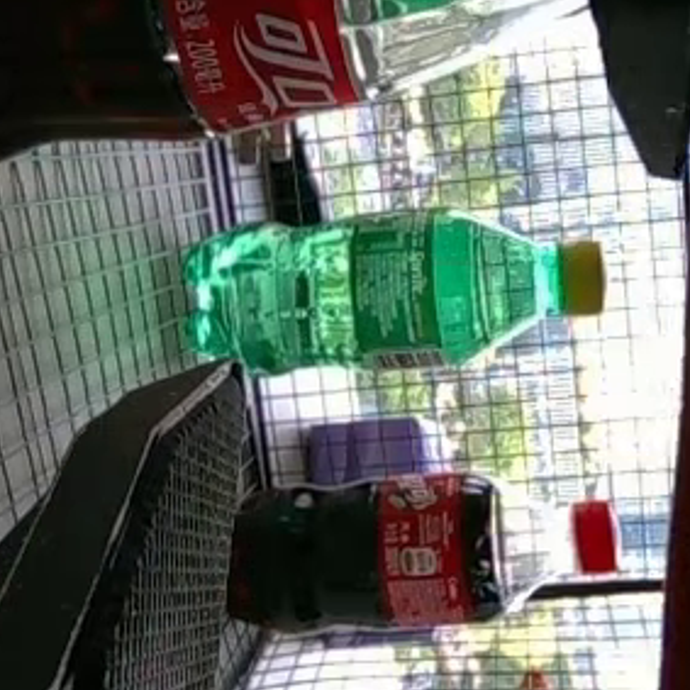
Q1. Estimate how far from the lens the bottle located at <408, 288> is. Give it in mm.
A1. 352 mm

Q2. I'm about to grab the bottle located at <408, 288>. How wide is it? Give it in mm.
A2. 57 mm

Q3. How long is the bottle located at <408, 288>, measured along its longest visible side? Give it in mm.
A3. 156 mm

